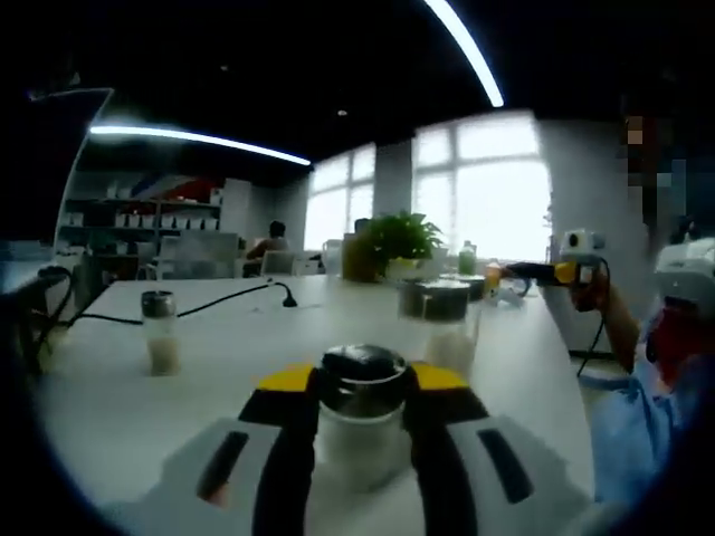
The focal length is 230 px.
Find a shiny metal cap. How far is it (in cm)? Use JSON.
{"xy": [351, 390], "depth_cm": 8.8}
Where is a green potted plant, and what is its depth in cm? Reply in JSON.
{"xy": [403, 235], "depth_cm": 106.6}
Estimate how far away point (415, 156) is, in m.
2.913
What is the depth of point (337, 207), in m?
3.973
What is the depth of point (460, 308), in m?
0.159
